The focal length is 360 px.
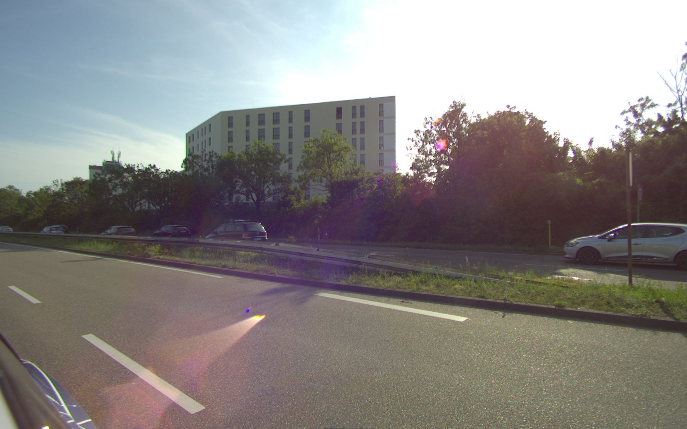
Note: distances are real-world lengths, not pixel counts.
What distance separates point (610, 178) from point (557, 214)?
4453 mm

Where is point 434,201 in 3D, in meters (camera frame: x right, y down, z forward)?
(6.73, -0.79, 24.96)

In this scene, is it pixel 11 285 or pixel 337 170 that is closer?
pixel 11 285

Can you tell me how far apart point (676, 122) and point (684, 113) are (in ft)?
12.9

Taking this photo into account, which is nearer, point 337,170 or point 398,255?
point 398,255

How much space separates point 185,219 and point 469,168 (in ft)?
115

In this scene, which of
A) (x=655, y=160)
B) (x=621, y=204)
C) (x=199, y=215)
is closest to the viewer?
(x=621, y=204)

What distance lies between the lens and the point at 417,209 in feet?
81.1

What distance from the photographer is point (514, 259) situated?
14.7 m

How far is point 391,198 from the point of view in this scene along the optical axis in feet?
86.8

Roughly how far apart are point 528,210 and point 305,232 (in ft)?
61.5

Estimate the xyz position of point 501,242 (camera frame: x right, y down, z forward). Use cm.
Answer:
(986, 174, 2157)

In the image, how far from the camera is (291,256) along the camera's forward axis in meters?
10.9

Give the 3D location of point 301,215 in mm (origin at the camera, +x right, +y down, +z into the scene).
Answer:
(-3445, 190, 33762)

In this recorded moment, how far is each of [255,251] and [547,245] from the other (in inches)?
580

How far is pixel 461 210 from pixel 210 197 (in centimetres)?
3194

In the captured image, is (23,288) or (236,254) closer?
(23,288)

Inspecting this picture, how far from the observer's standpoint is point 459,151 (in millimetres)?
21950

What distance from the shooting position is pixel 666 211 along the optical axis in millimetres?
17131

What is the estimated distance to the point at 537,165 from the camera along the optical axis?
23.5 meters

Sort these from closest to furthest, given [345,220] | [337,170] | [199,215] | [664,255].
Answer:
1. [664,255]
2. [345,220]
3. [337,170]
4. [199,215]

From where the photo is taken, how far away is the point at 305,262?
10.8m

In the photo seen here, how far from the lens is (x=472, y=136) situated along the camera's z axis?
2503cm
